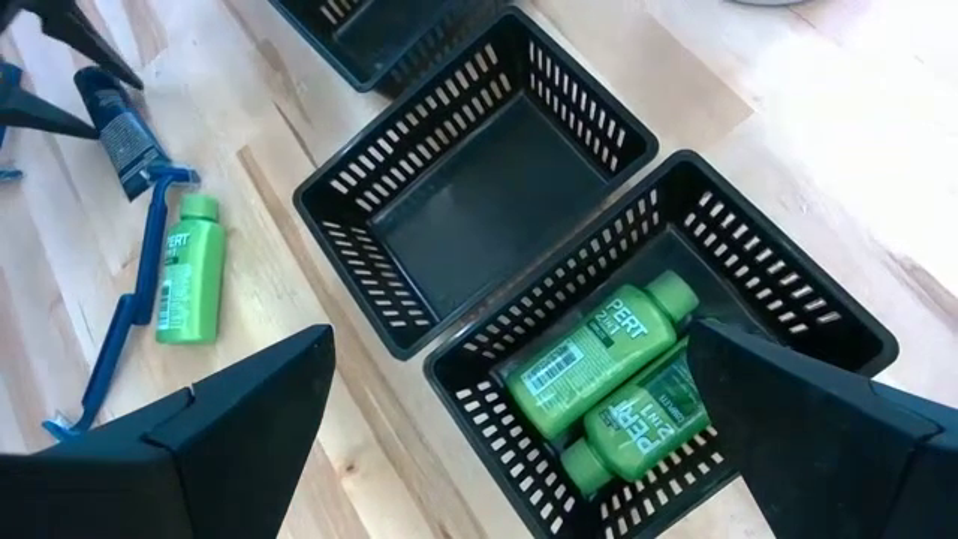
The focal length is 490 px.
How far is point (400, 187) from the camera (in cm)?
29.4
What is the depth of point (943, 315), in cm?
22.1
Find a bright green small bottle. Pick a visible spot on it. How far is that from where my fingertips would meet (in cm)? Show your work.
Where the fingertips would meet: pixel (522, 351), depth ≈ 10.9 cm
Bright green small bottle: pixel (650, 416), depth ≈ 21.5 cm
Ahead = object depth - fingertip depth = 21.5 - 10.9 = 10.6 cm
Right of the fingertips ≈ 6.7 cm
Down from the fingertips ≈ 4.7 cm
Distance = sqrt(ahead^2 + right^2 + down^2) = sqrt(10.6^2 + 6.7^2 + 4.7^2) = 13.4 cm
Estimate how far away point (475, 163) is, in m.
0.291
